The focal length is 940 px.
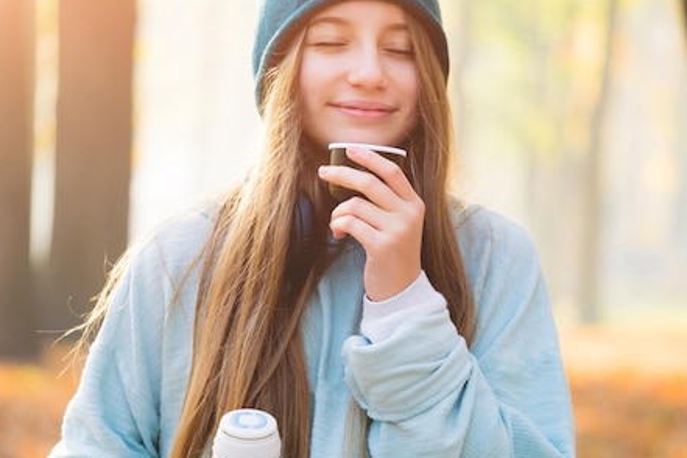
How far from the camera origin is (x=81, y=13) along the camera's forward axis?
23.6 feet

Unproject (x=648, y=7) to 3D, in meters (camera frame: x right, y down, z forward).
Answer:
(11.56, -8.40, 35.70)

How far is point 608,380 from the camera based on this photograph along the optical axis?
35.1ft

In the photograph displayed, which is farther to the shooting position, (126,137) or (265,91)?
(126,137)

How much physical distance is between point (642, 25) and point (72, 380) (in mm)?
34025

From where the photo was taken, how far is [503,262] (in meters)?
2.09

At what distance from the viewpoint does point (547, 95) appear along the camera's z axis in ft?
82.1

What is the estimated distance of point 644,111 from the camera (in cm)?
4369

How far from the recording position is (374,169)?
1772 mm

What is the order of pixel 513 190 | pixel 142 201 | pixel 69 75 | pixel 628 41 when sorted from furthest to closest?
pixel 142 201 > pixel 513 190 > pixel 628 41 > pixel 69 75

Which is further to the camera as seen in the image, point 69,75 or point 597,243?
point 597,243

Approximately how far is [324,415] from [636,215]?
52.5 meters

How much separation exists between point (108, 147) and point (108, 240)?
0.76 metres

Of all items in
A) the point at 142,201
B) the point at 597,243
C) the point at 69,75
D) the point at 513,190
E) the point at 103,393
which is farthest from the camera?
the point at 142,201

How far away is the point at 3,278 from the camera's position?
27.9ft

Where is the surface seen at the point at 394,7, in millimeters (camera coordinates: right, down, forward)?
(112, -481, 2051)

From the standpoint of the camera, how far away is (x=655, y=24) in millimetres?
38841

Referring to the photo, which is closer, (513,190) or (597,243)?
(597,243)

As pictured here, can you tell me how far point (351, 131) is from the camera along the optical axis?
80.8 inches

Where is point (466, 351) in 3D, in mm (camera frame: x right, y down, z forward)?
(231, 229, 1763)

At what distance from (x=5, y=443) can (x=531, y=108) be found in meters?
19.2

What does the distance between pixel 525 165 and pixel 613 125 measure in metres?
13.3

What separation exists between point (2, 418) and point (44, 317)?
190cm
